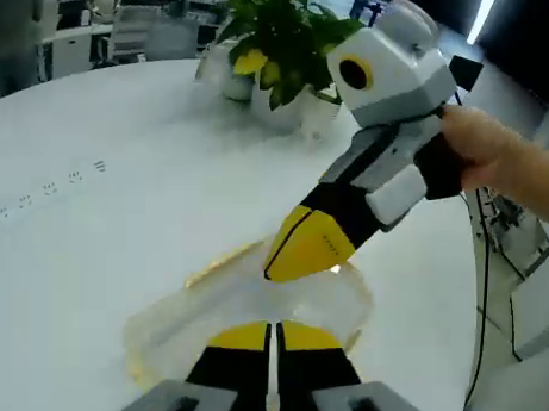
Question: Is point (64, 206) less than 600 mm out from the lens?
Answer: yep

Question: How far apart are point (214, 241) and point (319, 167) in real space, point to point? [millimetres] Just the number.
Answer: 278

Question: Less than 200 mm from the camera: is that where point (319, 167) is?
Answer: nope

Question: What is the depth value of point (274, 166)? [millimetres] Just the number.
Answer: 434

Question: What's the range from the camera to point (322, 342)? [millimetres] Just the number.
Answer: 89

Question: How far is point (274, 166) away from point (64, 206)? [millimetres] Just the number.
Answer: 338

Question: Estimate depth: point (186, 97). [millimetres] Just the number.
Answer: 568

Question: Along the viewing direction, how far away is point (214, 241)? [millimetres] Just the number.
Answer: 279

